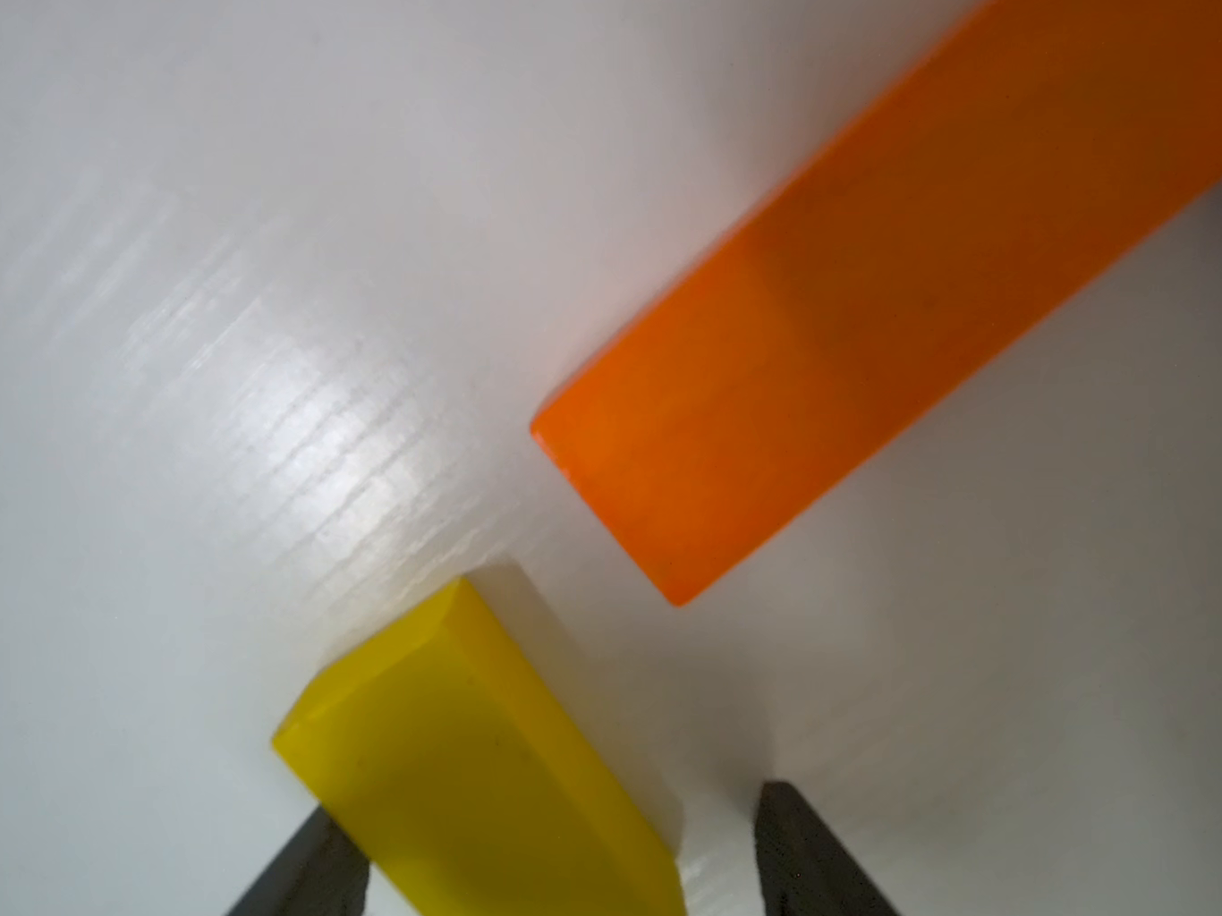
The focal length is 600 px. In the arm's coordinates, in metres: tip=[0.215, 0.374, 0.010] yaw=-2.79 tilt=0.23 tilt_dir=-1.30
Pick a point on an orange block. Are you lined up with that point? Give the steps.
Orange block: at (1123, 73)
Going straight down, the gripper lands at: (552, 831)
Error right in the image ≈ 0.056 m
Error up in the image ≈ 0.095 m
Image right, in the arm's axes = (cos(yaw), sin(yaw)) = (cos(-2.79), sin(-2.79)) = (-0.939, -0.344)
Image up, in the arm's axes = (-sin(yaw), cos(yaw)) = (0.344, -0.939)
Move = error right · image right + error up · image up = 0.056 · (-0.939, -0.344) + 0.095 · (0.344, -0.939) = (-0.020, -0.108) m
New position = tip + move = (0.215, 0.374) + (-0.020, -0.108) = (0.195, 0.266) m
Distance to move = √((-0.020)² + (-0.108)²) = 0.110 m
Lined up (within 0.02 m)? 0.110 ≥ 0.02, so no
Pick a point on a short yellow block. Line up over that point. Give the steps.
Short yellow block: at (431, 741)
Going straight down, the gripper lands at: (552, 831)
Error right in the image ≈ -0.015 m
Error up in the image ≈ 0.025 m
Image right, in the arm's axes = (cos(yaw), sin(yaw)) = (cos(-2.79), sin(-2.79)) = (-0.939, -0.344)
Image up, in the arm's axes = (-sin(yaw), cos(yaw)) = (0.344, -0.939)
Move = error right · image right + error up · image up = -0.015 · (-0.939, -0.344) + 0.025 · (0.344, -0.939) = (0.023, -0.018) m
New position = tip + move = (0.215, 0.374) + (0.023, -0.018) = (0.238, 0.356) m
Distance to move = √(0.023² + (-0.018)²) = 0.029 m
Lined up before the move (within 0.02 m)? 0.029 ≥ 0.02, so no
